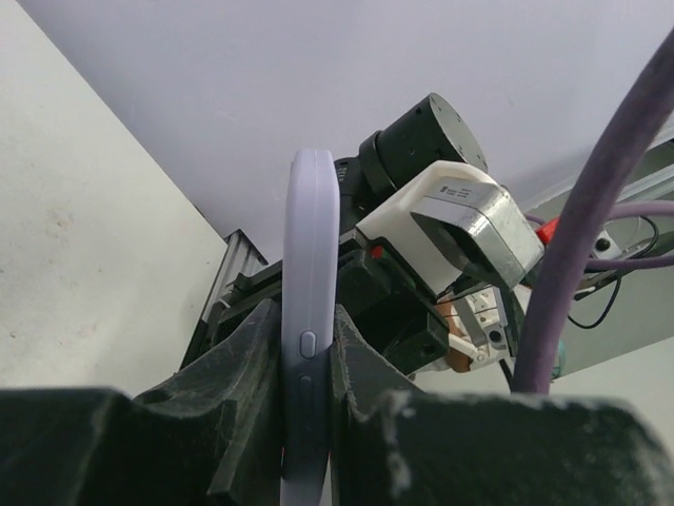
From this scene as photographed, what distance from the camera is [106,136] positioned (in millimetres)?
650

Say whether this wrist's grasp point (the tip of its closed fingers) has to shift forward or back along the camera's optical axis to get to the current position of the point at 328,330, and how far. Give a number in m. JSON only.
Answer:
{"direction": "back", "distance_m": 0.046}

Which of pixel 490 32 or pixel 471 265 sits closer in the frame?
pixel 471 265

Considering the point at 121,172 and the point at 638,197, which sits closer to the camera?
the point at 121,172

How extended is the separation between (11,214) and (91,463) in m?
0.53

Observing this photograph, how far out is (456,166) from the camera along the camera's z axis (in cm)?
19.7

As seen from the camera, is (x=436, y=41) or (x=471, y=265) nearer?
(x=471, y=265)

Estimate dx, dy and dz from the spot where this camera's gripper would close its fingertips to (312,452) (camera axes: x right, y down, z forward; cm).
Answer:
(0.5, 2.9, -4.1)

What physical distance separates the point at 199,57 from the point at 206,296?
371 mm

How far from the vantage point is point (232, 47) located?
697 millimetres

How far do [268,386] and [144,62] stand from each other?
747mm

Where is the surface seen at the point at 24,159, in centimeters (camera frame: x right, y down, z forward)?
(-35.1, -10.5, 49.7)

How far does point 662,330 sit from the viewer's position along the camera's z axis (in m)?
2.25

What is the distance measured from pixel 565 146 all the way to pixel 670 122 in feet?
0.62

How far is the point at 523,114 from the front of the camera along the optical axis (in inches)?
31.33

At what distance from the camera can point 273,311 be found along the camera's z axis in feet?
0.42

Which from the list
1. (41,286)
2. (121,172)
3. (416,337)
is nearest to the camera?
(416,337)

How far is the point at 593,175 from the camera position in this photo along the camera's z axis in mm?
86

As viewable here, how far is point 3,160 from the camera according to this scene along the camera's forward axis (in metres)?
0.47

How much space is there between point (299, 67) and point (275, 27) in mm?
67

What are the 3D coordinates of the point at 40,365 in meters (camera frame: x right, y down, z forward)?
(-0.272, 0.103, 0.404)

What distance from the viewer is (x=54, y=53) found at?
630 millimetres

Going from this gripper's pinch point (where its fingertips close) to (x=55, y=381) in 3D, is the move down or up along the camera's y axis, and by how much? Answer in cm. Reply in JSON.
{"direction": "down", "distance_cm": 10.0}

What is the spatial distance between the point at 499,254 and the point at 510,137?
0.72 meters

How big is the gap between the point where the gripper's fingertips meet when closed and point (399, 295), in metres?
0.08

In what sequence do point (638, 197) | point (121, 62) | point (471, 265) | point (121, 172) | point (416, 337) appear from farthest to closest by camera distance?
point (638, 197) → point (121, 62) → point (121, 172) → point (416, 337) → point (471, 265)

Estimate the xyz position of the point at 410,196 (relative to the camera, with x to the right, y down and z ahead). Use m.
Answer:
(0.032, -0.025, 0.201)
